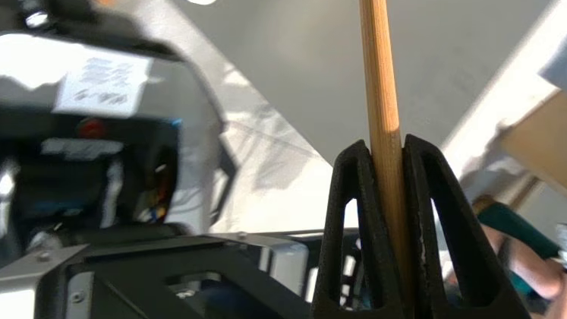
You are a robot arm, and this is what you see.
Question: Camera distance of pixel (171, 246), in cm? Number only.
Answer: 55.2

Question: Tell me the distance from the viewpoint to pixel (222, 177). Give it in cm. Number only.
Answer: 94.2

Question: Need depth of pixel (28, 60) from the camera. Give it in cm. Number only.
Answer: 64.0

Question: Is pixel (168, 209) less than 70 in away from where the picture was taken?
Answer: yes

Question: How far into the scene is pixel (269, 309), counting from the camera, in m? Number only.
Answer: 0.455

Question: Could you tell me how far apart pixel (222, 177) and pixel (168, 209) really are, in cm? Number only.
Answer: 11.7

